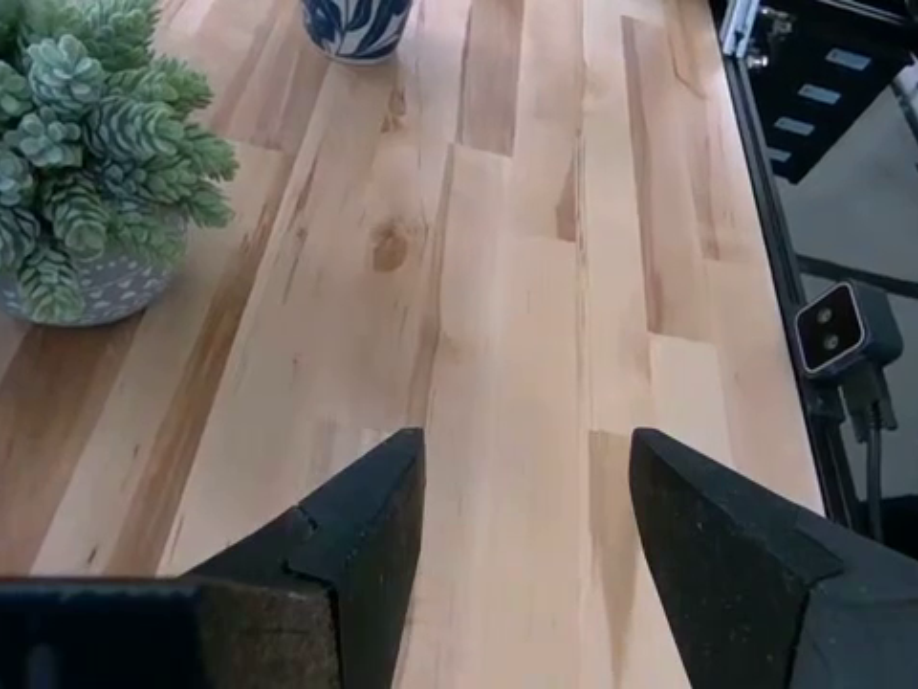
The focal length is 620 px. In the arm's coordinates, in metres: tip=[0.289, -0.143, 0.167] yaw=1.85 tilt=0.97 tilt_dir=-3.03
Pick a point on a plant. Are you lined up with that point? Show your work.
Plant: pixel (44, 165)
Going straight down, the gripper lands at: (405, 633)
Offset right in the picture: about -0.140 m
Offset up in the picture: about 0.115 m
Picture right, in the arm's axes = (cos(yaw), sin(yaw)) = (cos(1.85), sin(1.85)) = (-0.276, 0.961)
Picture up, in the arm's axes = (-sin(yaw), cos(yaw)) = (-0.961, -0.276)
Move = offset right * picture right + offset up * picture up = -0.140 * (-0.276, 0.961) + 0.115 * (-0.961, -0.276) = (-0.072, -0.166) m
Target = tip + move = (0.289, -0.143) + (-0.072, -0.166) = (0.217, -0.309) m
Distance to move = sqrt((-0.072)^2 + (-0.166)^2) = 0.181 m
Lined up (within 0.02 m)? 0.181 >= 0.02, so no
